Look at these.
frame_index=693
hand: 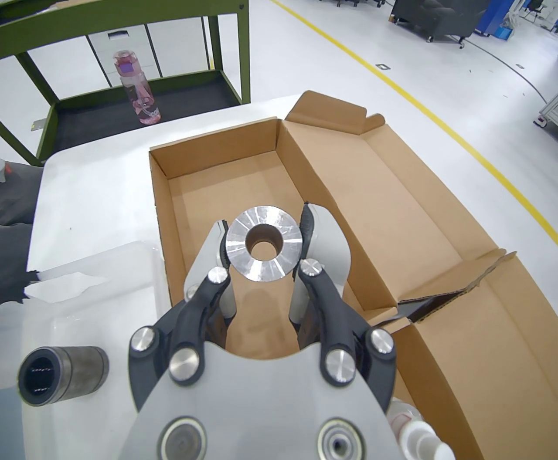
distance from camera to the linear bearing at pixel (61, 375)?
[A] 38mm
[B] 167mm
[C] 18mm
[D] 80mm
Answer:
B
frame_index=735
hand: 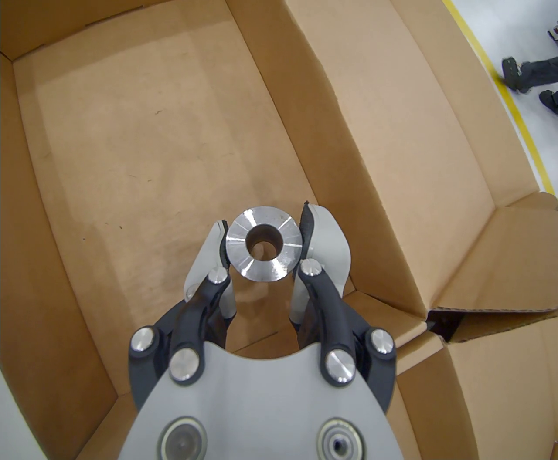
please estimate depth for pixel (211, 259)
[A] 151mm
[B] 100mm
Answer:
B
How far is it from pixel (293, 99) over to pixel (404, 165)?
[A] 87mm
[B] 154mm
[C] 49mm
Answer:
A
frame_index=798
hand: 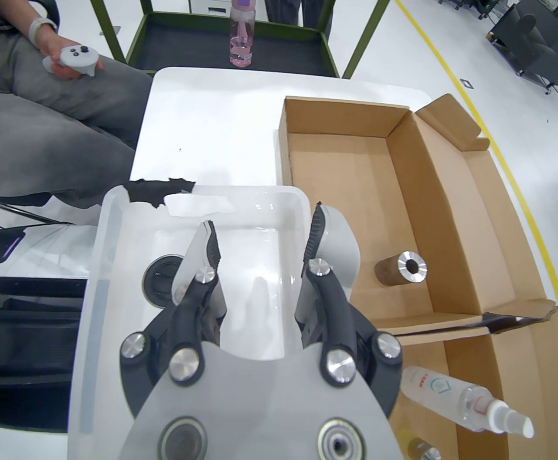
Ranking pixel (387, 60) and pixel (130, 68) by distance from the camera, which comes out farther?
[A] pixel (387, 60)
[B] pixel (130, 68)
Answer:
A
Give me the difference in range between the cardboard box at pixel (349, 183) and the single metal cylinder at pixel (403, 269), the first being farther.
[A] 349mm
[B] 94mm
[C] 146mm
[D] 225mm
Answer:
B
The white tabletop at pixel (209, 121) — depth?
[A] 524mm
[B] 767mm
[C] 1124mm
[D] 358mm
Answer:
D
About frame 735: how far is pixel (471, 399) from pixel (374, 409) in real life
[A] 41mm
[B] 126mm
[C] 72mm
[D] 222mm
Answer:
B
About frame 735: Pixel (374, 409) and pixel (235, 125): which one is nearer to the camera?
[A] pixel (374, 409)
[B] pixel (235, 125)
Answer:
A
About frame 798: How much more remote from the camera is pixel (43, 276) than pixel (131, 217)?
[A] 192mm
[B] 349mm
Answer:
A
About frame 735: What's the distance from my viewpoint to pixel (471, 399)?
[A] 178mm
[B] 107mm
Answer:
B
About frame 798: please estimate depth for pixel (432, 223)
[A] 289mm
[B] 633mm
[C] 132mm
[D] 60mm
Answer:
A
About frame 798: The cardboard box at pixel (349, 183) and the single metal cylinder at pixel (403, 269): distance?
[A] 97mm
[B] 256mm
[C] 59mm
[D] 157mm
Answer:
D
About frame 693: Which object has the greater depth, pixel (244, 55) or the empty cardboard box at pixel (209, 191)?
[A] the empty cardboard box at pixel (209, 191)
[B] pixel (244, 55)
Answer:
B
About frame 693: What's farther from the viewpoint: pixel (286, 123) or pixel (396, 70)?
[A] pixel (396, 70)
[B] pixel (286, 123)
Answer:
A
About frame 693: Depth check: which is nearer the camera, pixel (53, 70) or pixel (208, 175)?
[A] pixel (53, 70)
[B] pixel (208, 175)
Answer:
B
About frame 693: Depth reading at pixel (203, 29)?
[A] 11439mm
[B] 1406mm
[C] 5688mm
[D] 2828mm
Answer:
B
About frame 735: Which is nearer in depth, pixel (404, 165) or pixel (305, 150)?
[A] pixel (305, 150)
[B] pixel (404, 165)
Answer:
B
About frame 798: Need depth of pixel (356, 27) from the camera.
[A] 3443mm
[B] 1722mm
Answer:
B
